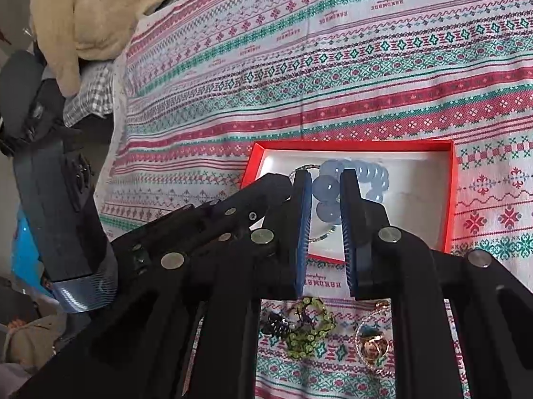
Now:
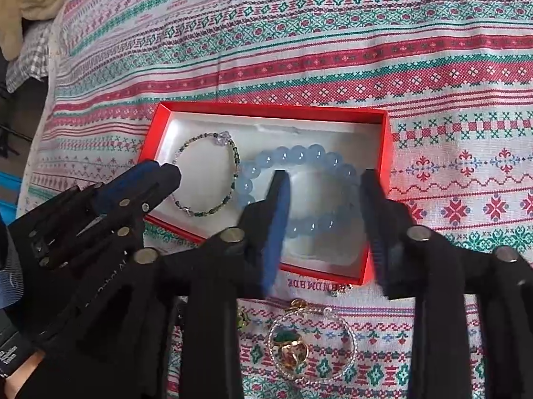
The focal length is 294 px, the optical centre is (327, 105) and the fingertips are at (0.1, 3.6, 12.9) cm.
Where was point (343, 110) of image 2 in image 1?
[415, 141]
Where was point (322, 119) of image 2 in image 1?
[398, 150]
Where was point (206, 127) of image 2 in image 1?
[296, 162]
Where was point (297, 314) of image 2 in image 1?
[380, 313]
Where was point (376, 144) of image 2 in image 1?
[446, 168]
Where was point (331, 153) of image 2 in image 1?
[410, 178]
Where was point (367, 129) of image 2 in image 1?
[437, 156]
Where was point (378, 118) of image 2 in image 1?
[446, 146]
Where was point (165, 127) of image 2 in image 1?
[260, 163]
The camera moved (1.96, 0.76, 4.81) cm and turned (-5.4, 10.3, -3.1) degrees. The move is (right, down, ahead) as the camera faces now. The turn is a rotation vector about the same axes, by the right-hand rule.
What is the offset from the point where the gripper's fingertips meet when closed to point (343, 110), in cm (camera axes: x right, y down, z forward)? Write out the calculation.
Match in image 1: (415, 141)
Lens distortion: too large to triangulate
Depth ≈ 17.5 cm
Right of the camera = (x − centre x) × depth / focal length = (343 − 327) × 17.5 / 294 = 1.0 cm
Down from the camera = (y − centre y) × depth / focal length = (110 − 105) × 17.5 / 294 = 0.3 cm
Offset = (right, down, depth) − fingertips = (1.0, 0.3, 17.5) − (0.1, 3.6, 12.9) = (0.9, -3.3, 4.6) cm
Would closing now pinch that exact spot? no
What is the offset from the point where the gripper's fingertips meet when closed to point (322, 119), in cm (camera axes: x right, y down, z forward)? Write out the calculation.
Match in image 1: (398, 150)
Lens distortion: too large to triangulate
Depth ≈ 18.6 cm
Right of the camera = (x − centre x) × depth / focal length = (322 − 327) × 18.6 / 294 = -0.3 cm
Down from the camera = (y − centre y) × depth / focal length = (119 − 105) × 18.6 / 294 = 0.9 cm
Offset = (right, down, depth) − fingertips = (-0.3, 0.9, 18.6) − (0.1, 3.6, 12.9) = (-0.4, -2.7, 5.7) cm
Would closing now pinch that exact spot? no
